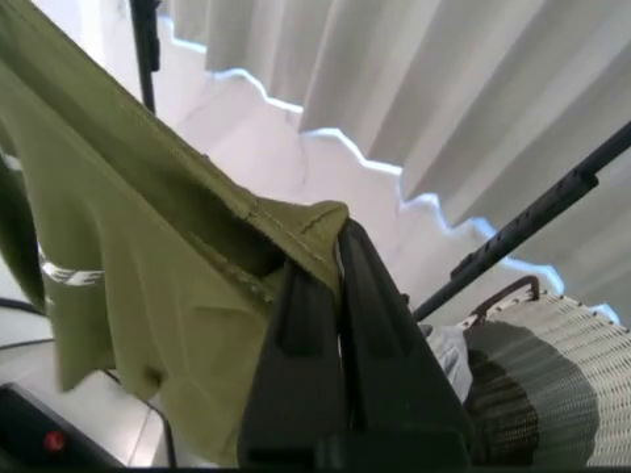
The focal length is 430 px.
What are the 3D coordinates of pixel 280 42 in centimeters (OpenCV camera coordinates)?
(-11.2, -61.3, 133.6)

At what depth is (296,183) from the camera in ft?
4.48

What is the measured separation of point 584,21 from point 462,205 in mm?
568

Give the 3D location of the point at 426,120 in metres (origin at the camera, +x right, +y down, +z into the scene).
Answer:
(0.324, -0.342, 1.269)

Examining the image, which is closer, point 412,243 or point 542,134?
point 542,134

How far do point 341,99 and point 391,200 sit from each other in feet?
1.20

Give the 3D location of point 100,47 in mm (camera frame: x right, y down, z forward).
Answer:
(-757, -665, 1446)

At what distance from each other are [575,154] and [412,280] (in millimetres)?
530

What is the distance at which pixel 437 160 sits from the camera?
1.26m

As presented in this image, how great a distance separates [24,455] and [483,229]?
1332 mm

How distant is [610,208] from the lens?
1.13 meters

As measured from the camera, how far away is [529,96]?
3.426ft

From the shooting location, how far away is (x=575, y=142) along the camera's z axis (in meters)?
1.07

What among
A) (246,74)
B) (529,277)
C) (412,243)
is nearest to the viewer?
(529,277)

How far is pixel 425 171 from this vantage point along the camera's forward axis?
1.31 meters

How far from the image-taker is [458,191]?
1.33m

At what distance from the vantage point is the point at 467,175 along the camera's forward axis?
50.45 inches

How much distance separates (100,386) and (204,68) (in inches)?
46.22

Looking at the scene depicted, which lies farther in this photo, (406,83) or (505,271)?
(505,271)

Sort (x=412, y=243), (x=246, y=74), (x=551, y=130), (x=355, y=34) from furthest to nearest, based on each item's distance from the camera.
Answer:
(x=246, y=74)
(x=412, y=243)
(x=355, y=34)
(x=551, y=130)

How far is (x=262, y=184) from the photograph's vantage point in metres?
1.33

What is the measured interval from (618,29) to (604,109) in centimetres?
18.1

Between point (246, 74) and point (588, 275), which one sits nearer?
point (588, 275)
